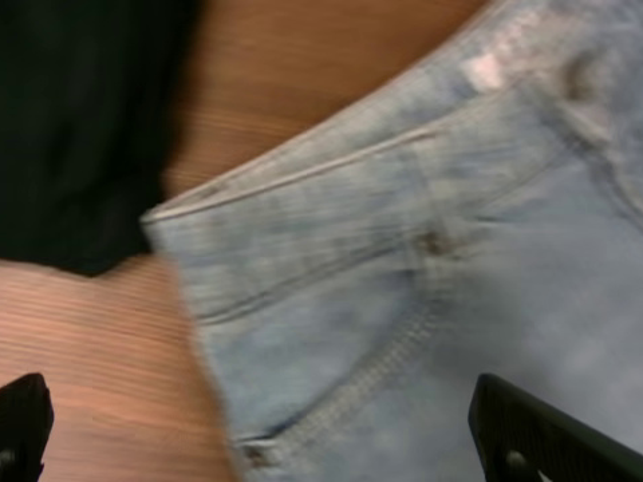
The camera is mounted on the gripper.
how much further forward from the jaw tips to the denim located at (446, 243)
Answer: 9.6 centimetres
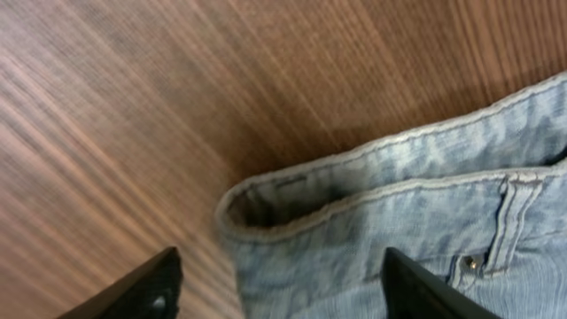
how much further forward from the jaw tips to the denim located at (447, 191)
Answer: 1.5 centimetres
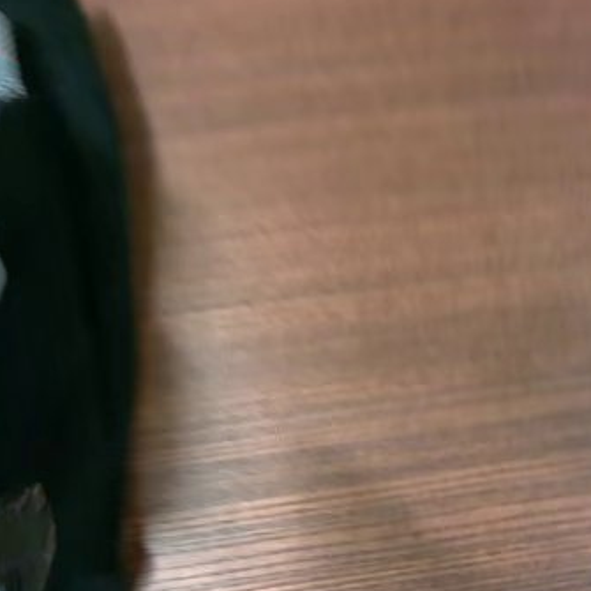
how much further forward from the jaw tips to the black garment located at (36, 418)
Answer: 6.4 centimetres
